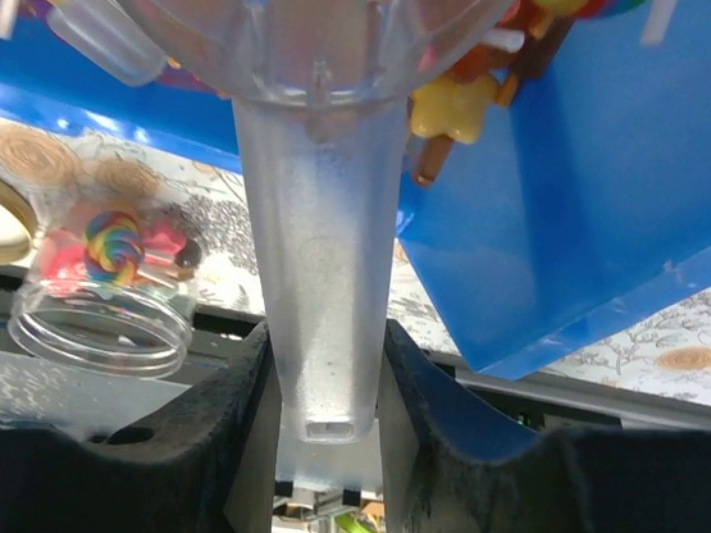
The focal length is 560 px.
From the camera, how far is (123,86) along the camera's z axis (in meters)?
0.14

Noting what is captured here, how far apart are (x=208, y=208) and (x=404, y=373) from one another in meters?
0.19

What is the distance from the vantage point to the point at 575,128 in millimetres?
109

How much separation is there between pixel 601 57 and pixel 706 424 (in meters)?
0.51

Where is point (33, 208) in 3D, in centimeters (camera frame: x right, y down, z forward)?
(-16.4, -3.0, 27.4)

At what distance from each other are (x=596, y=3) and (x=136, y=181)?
21.0 cm

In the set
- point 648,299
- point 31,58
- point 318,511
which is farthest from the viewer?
point 318,511

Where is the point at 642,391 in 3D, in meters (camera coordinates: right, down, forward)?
(0.221, 0.096, 0.436)

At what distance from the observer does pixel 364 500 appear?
0.93 m

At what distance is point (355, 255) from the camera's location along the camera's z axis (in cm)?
9.4

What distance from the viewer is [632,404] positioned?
1.580 ft

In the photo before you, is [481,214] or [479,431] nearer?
[479,431]

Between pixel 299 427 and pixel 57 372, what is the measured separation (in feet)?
1.45

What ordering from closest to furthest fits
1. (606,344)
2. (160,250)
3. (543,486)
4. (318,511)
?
(543,486), (160,250), (606,344), (318,511)

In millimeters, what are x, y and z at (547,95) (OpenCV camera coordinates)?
(41, -36, 119)

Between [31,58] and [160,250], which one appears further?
[160,250]

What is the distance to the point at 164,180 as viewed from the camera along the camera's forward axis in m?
0.25

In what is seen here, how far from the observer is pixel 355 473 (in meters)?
0.77

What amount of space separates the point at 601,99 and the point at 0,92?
0.447 feet

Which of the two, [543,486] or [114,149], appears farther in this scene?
[114,149]

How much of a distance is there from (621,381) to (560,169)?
14.18 inches

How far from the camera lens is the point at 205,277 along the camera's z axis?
0.33m

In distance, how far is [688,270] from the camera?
83mm
